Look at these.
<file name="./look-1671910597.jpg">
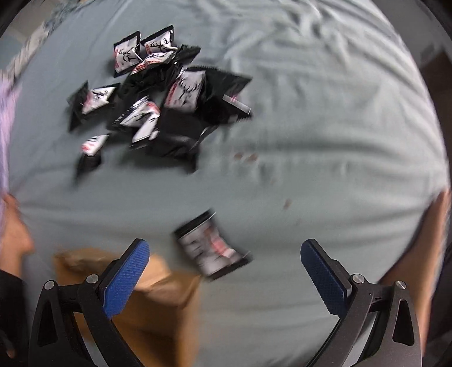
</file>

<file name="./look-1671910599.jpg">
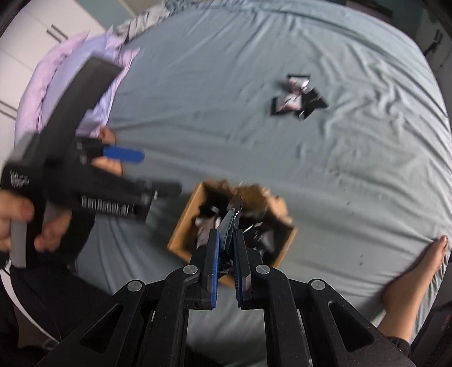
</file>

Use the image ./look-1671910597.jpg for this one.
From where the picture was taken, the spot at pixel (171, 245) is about 21.5 centimeters away.
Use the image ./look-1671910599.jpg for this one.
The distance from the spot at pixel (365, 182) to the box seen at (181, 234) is 37.6 centimeters.
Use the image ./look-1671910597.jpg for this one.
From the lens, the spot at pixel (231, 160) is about 20.3 centimeters away.
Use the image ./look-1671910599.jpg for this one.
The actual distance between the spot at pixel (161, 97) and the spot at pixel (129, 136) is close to 14.8 centimeters.
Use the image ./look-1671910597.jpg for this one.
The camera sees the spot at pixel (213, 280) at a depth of 20.8 centimeters.
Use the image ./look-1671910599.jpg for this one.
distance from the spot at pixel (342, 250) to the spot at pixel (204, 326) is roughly 33.1 centimeters
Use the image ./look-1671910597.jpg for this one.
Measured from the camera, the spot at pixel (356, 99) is 17.2 centimeters away.
